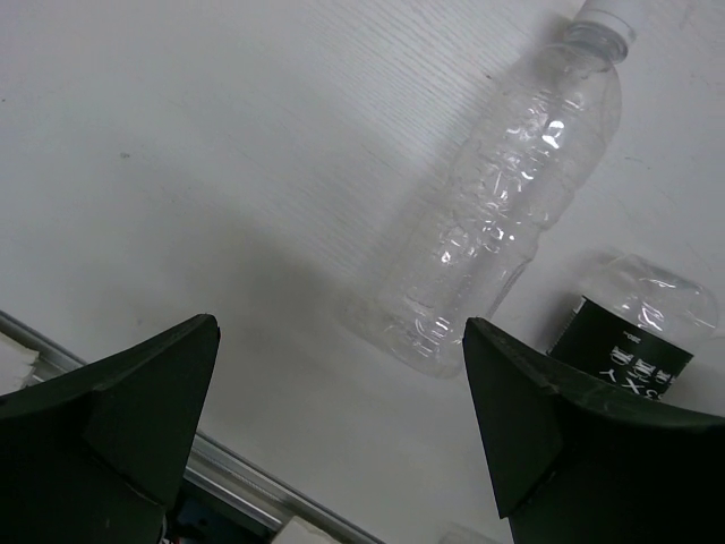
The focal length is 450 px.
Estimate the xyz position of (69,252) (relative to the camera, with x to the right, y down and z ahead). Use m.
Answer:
(-0.178, -0.015, 0.276)

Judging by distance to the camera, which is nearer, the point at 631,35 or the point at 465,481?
the point at 631,35

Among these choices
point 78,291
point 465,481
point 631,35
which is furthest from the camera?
point 465,481

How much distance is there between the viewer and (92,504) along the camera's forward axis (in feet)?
0.269

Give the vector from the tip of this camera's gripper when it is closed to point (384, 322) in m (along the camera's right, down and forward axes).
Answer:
(0.025, 0.013, 0.136)

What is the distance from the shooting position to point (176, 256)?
0.276 metres

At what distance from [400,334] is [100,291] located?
0.194m

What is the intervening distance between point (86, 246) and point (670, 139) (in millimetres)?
357

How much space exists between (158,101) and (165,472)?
216 millimetres

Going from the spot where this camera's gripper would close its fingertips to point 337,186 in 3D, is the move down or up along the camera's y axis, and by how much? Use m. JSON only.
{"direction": "up", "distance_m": 0.070}

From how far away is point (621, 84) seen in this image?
249mm

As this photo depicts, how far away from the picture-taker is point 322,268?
0.909 feet

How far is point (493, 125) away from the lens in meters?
0.255

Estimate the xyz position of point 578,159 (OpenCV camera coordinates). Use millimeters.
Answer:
(132, -69, 259)

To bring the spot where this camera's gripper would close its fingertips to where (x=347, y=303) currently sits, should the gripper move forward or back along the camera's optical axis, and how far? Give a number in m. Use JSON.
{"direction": "forward", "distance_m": 0.133}

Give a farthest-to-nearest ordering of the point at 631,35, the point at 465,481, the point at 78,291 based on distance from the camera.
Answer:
the point at 465,481, the point at 78,291, the point at 631,35

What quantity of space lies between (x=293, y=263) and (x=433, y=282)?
0.088 metres

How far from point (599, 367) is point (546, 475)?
180 millimetres

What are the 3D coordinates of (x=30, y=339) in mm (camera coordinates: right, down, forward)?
(-214, 42, 290)

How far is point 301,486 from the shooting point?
0.317 meters

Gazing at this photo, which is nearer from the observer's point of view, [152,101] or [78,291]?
[152,101]

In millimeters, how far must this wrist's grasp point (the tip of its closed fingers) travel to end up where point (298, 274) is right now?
133

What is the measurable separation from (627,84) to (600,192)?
6.1 cm

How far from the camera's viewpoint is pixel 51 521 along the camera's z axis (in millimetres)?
73

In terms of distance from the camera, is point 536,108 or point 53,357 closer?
point 536,108

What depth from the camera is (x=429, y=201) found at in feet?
0.873

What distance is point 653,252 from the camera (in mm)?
273
